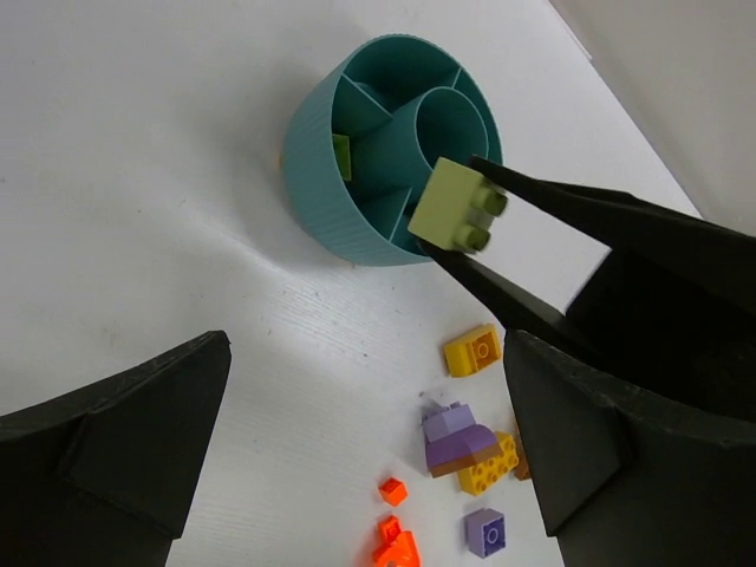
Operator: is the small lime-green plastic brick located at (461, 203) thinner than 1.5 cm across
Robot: no
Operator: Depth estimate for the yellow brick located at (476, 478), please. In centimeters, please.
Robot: about 42 cm
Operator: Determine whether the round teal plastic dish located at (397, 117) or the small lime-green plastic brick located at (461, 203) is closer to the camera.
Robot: the small lime-green plastic brick
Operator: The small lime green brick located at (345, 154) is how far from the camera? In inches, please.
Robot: about 12 in
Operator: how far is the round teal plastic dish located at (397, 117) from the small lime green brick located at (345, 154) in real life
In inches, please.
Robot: about 2 in
